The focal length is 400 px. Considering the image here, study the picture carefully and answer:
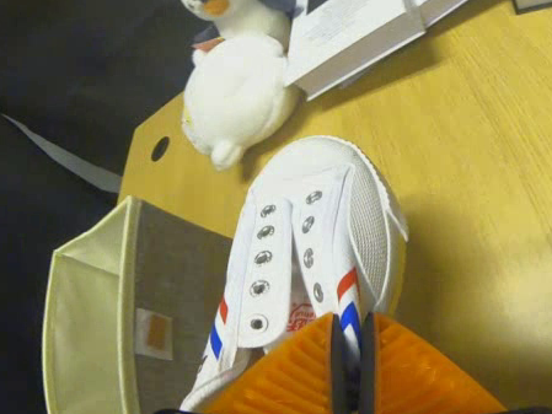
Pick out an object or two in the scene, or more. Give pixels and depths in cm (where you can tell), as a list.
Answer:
- box [96,323]: 41.7 cm
- shoe [310,243]

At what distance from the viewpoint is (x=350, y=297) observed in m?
0.145

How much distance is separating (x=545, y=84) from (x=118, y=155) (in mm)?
1084

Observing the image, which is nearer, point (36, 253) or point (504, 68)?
point (504, 68)

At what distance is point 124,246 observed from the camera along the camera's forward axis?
0.293m

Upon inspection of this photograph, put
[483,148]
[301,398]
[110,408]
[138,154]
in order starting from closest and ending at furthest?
[301,398]
[483,148]
[110,408]
[138,154]

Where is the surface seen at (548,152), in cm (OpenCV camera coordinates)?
(21.3, -4.4, 26.2)

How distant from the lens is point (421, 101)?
0.368 meters

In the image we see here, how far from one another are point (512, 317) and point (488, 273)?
0.045 meters

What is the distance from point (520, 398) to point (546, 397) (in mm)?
20

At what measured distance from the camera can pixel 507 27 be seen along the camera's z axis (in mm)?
319

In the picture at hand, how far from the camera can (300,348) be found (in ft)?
0.405

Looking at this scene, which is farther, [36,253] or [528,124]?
[36,253]

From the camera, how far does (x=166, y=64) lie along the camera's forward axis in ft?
2.700

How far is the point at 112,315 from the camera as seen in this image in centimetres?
43.4

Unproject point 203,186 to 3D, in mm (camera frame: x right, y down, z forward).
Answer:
(-108, -33, 589)

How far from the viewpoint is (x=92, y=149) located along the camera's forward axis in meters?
1.074

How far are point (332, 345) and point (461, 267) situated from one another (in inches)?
8.27
